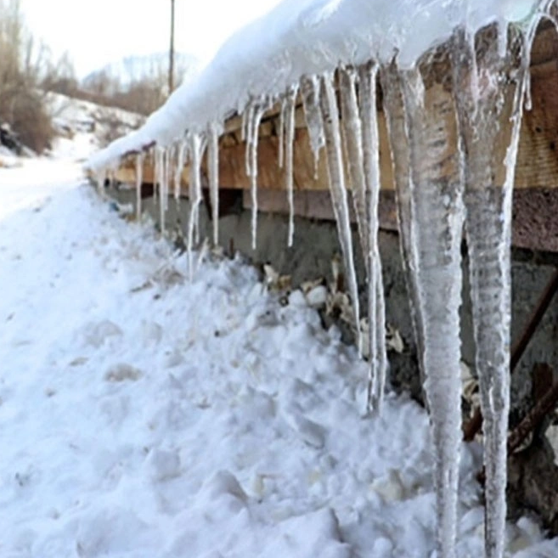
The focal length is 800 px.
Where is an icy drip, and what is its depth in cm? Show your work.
Location: (438, 288)
Edges: (415, 70), (451, 556)
Span in the image = √((451 - 415)² + (556 - 70)²) = 487 px
Real span ≈ 64.3 cm
Distance = focal length × real span / span in the image = 800 × 64.3 / 487 = 105.6 cm
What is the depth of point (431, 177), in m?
1.050
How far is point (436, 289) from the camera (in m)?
1.058
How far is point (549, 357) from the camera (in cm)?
133.8
